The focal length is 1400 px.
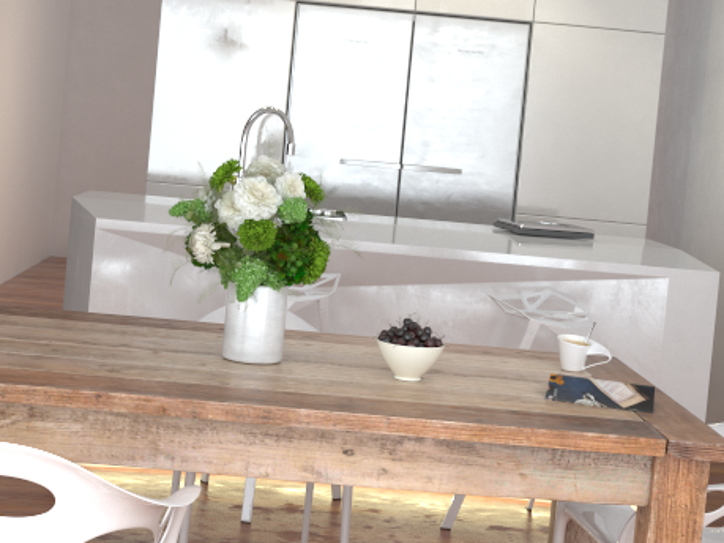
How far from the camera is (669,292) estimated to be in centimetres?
482

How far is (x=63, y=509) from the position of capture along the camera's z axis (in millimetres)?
2285

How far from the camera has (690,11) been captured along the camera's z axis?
7164mm

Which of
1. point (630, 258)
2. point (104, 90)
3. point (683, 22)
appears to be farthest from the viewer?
point (104, 90)

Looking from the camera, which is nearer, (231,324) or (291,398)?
(291,398)

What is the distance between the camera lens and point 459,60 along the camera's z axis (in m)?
6.62

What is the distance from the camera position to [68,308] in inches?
200

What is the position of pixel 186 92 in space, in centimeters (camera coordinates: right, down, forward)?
(-83, -85, 655)

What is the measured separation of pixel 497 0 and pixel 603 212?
3.70 feet

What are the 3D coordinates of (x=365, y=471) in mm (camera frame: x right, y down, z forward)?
(5, 372, 2654)

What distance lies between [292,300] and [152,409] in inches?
75.0

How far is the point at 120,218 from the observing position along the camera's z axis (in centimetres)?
473

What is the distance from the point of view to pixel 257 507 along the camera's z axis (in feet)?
15.1

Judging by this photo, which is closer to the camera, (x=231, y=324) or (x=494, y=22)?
(x=231, y=324)

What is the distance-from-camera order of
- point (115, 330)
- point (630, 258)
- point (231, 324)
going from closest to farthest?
point (231, 324) → point (115, 330) → point (630, 258)

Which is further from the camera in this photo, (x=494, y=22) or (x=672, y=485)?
(x=494, y=22)

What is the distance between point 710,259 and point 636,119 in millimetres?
748

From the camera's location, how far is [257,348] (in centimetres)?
299

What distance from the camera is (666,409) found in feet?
9.60

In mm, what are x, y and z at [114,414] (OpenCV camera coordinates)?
(-461, 265, 2619)

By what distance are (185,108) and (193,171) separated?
0.30m

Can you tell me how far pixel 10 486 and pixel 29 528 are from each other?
7.72ft

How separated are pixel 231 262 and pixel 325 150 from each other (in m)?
3.71
